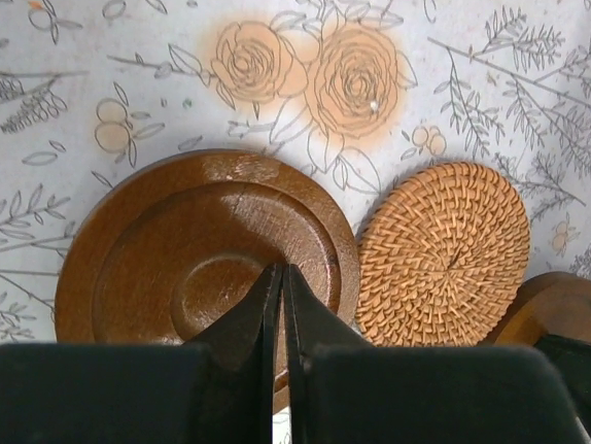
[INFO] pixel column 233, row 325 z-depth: 87 mm.
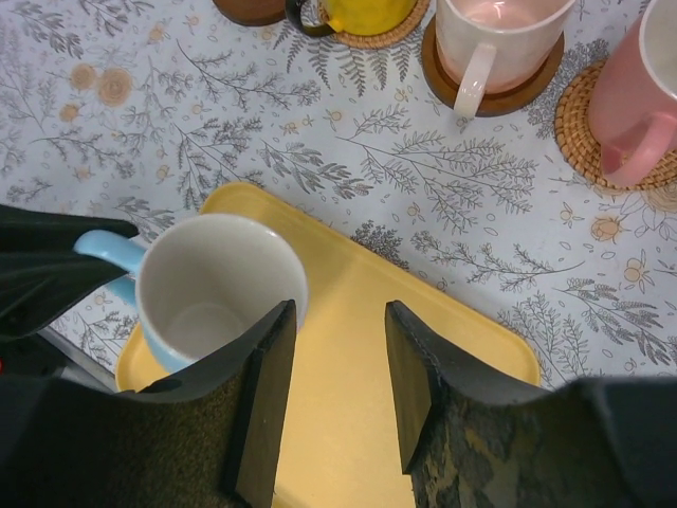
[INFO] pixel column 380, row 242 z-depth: 342 mm.
